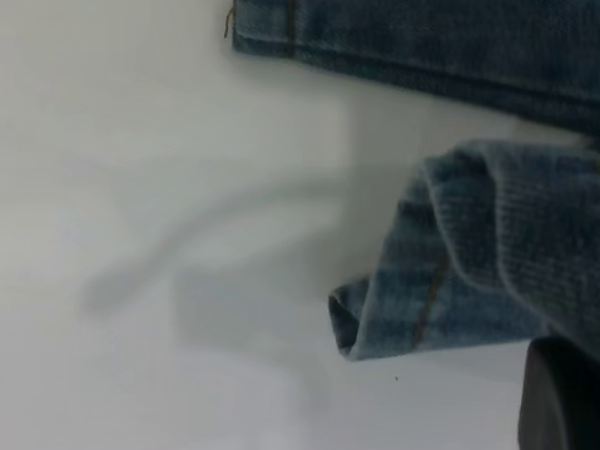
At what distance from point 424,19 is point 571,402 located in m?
0.14

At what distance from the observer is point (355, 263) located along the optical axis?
0.23 m

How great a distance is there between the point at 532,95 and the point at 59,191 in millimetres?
142

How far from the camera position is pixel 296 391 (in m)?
0.23

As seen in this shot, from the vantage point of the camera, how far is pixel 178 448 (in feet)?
0.77

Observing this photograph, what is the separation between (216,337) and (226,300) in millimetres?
12

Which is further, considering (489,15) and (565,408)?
(489,15)

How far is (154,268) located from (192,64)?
0.06 metres

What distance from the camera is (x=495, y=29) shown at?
8.55 inches

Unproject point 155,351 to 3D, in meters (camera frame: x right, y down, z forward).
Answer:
(-0.044, 0.038, 0.234)

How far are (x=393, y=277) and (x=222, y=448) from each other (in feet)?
0.26

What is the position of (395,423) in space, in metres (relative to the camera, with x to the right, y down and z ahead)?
(0.029, 0.060, 0.232)

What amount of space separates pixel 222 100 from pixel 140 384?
8.9 cm

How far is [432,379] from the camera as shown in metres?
0.23

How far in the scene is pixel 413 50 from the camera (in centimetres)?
21.9

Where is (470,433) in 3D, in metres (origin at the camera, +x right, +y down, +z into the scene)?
(0.051, 0.062, 0.231)

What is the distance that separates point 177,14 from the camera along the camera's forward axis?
0.754 ft

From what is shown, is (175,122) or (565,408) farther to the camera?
(175,122)

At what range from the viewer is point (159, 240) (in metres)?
0.23

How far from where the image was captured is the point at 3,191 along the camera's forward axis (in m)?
0.23

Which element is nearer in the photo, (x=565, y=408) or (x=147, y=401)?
(x=565, y=408)
